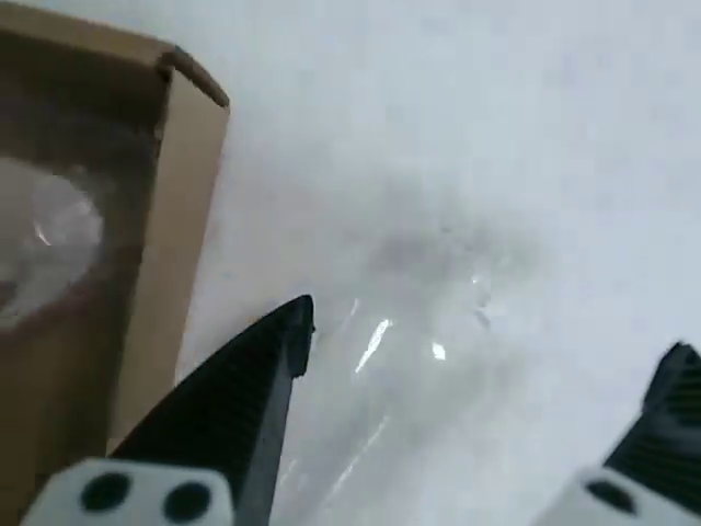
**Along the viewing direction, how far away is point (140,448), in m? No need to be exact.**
The depth is 0.08 m.

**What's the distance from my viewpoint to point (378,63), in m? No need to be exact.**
The camera is 0.15 m from point (378,63).

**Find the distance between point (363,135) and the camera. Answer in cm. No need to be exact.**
Close to 15 cm.

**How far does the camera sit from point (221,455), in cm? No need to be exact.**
It's roughly 9 cm from the lens.

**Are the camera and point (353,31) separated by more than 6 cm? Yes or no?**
yes

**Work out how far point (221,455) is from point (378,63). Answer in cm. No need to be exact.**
Around 12 cm.

